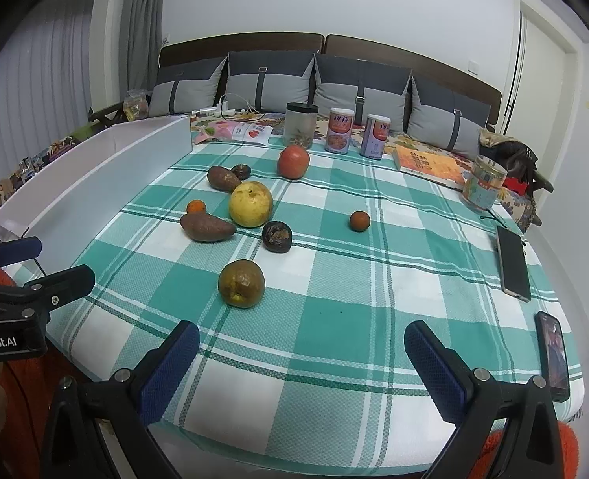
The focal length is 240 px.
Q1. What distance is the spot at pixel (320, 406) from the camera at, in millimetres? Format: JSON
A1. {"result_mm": 169}

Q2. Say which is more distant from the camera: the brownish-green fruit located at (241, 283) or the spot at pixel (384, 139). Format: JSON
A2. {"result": "spot at pixel (384, 139)"}

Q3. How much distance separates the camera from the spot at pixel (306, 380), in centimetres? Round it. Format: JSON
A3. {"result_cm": 19}

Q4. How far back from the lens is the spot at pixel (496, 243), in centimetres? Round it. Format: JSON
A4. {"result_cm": 37}

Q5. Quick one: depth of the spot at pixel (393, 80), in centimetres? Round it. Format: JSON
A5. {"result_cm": 111}

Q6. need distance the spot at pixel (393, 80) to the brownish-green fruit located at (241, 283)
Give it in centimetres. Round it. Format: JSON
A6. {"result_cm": 146}

